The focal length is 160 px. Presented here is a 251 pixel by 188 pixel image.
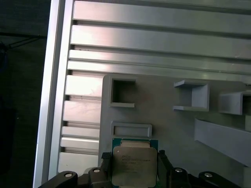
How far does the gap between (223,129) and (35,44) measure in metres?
1.258

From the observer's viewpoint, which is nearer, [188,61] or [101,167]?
[101,167]

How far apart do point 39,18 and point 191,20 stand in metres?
1.240

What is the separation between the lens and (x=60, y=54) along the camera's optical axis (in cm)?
24.4

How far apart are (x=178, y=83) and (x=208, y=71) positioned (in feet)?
0.205

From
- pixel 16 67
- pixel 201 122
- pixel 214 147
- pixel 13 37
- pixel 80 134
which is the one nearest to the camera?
pixel 214 147

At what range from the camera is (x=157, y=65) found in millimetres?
243

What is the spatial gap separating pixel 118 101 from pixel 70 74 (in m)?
0.089

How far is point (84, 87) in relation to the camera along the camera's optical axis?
24.2 centimetres

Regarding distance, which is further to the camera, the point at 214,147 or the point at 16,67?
the point at 16,67

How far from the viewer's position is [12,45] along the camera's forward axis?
100.6 centimetres

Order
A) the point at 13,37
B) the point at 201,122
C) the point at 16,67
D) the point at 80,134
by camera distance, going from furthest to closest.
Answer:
the point at 16,67, the point at 13,37, the point at 80,134, the point at 201,122

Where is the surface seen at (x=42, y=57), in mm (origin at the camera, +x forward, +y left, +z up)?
(1101, 589, 270)

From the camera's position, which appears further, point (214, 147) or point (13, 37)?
point (13, 37)

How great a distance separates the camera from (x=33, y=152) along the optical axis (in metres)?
1.067

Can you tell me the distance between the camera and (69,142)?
23.9 centimetres

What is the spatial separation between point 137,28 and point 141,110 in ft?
0.424

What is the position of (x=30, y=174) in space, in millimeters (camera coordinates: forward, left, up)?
(1066, 651, -545)

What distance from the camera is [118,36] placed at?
244 millimetres

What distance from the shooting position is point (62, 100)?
0.241 m

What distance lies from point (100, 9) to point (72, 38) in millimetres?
64

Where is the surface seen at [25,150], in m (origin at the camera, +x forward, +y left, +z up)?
(1.066, 0.686, -0.382)

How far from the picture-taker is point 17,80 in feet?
3.590
